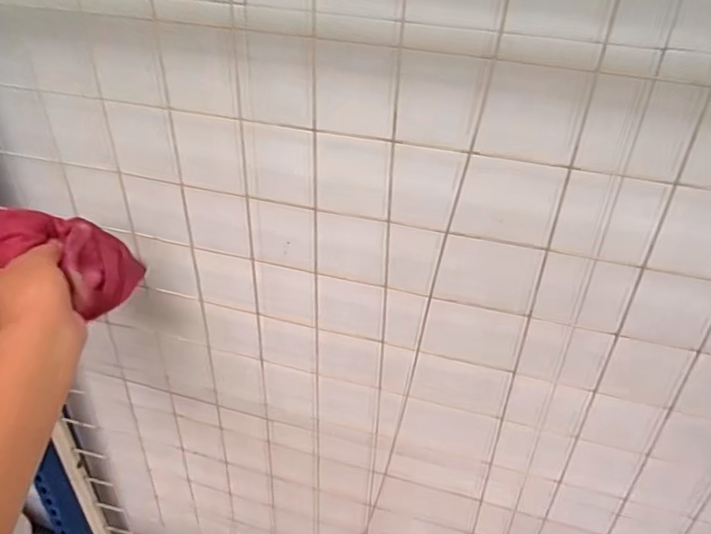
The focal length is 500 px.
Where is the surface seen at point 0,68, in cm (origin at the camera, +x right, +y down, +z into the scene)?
(-29.0, -16.2, 43.7)

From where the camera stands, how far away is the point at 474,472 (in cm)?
49.2

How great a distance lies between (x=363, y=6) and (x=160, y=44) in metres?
0.156

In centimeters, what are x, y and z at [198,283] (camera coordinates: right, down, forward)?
(-14.5, 1.5, 48.1)

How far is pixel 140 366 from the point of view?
57.7 centimetres

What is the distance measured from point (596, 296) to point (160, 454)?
546 millimetres

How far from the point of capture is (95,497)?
773 millimetres

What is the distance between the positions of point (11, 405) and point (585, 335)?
421 mm

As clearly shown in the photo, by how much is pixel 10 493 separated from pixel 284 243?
0.883ft

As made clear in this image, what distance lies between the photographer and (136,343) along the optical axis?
557 mm

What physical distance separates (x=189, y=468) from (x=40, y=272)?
13.93 inches

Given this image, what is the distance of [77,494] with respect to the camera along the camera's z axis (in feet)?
2.441

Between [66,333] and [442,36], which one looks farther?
[66,333]

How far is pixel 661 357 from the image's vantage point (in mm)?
376

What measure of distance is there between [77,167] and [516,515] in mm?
577

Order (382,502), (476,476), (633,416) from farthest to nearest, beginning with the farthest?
(382,502) → (476,476) → (633,416)

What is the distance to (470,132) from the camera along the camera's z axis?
32.4 centimetres

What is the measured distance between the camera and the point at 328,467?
0.559 meters

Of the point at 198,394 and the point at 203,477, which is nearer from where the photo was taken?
the point at 198,394

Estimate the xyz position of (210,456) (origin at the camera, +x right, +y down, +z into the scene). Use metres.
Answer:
(-0.172, 0.226, 0.619)

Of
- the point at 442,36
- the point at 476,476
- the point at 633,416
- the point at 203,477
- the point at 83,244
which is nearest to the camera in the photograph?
the point at 442,36

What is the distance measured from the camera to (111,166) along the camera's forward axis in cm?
44.6

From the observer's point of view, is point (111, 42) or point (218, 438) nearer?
point (111, 42)
